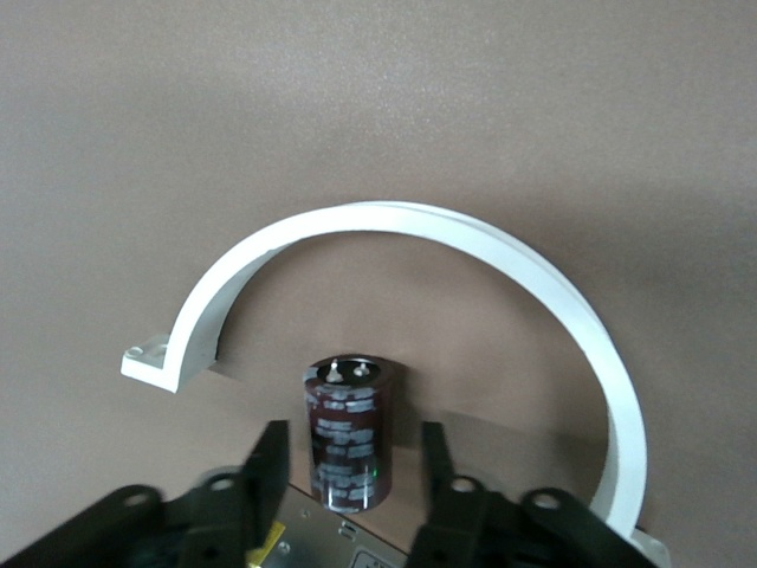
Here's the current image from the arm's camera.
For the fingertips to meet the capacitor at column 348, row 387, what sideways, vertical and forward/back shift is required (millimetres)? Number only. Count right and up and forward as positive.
(-1, 32, -15)
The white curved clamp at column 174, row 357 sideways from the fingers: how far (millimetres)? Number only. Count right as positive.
-63
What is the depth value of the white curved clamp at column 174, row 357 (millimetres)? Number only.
161
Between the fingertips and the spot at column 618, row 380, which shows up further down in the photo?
the fingertips
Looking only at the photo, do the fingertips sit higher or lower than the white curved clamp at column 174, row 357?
lower
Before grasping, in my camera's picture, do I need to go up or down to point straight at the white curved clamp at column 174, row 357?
up
